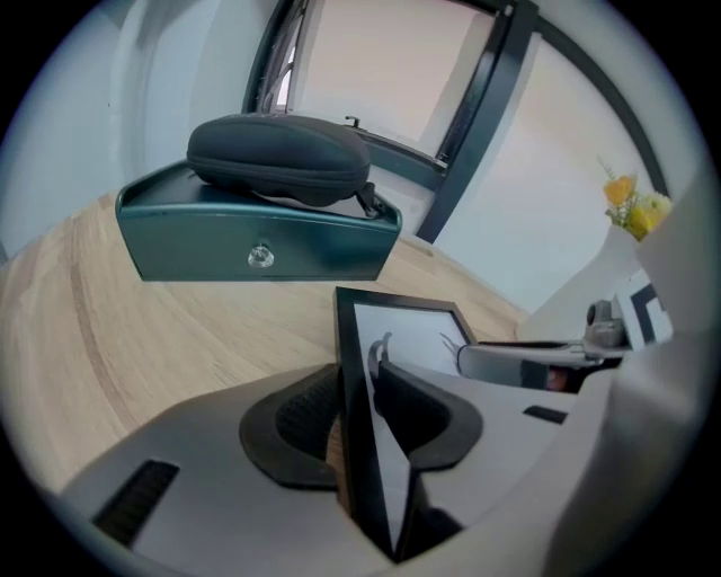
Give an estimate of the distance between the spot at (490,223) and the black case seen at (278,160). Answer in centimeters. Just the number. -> 73.4
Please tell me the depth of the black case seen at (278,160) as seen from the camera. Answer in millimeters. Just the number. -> 83
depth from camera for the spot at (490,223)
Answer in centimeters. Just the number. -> 53.7
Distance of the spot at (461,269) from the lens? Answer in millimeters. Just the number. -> 326
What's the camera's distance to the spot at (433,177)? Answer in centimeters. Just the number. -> 48.7
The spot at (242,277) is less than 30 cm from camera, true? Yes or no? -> yes
